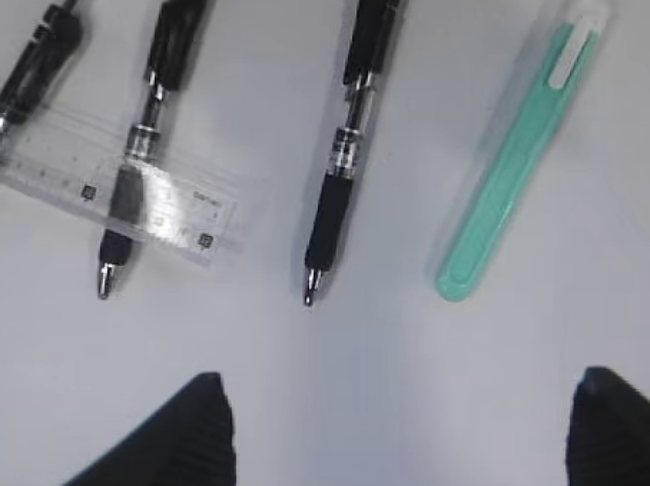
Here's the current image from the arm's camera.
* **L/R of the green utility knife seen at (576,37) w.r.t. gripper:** right
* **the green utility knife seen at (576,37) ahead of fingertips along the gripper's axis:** 17 centimetres
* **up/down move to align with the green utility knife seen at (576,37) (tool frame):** 3 centimetres up
